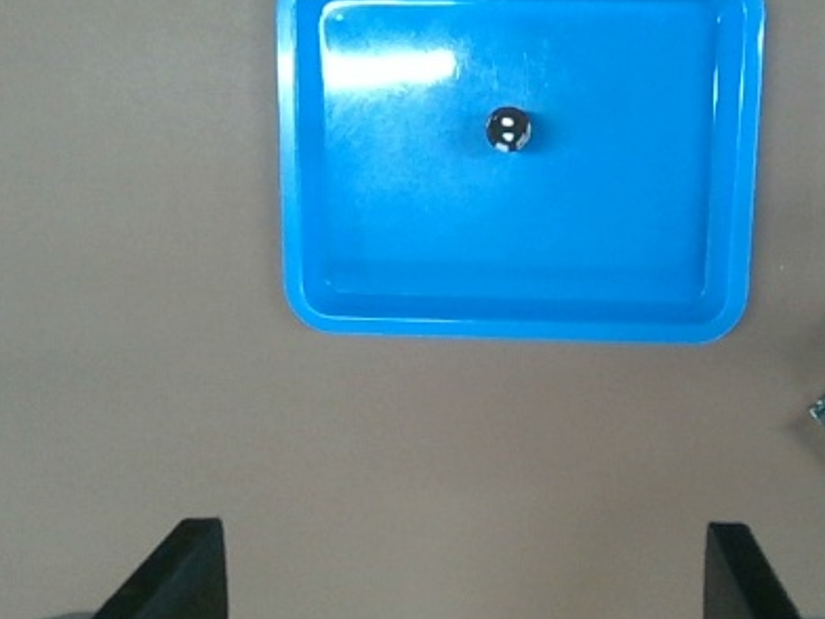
How much space is there between your fingertips and the tiny black round capacitor @ column 506, row 125?
[a] 2.74 metres
[b] 0.77 metres
[c] 0.41 metres
[d] 1.46 metres
Answer: c
